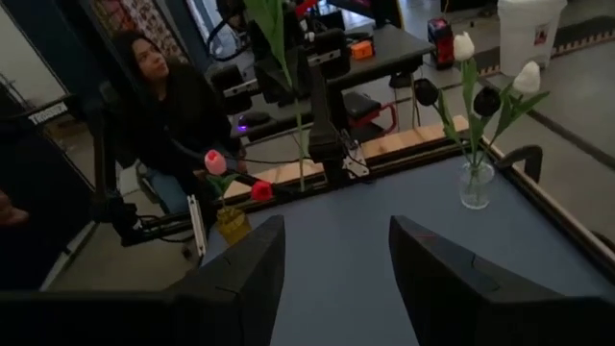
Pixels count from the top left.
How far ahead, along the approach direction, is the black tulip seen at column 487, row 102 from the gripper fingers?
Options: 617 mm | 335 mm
335 mm
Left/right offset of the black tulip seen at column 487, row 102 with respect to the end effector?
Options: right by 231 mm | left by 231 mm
right by 231 mm
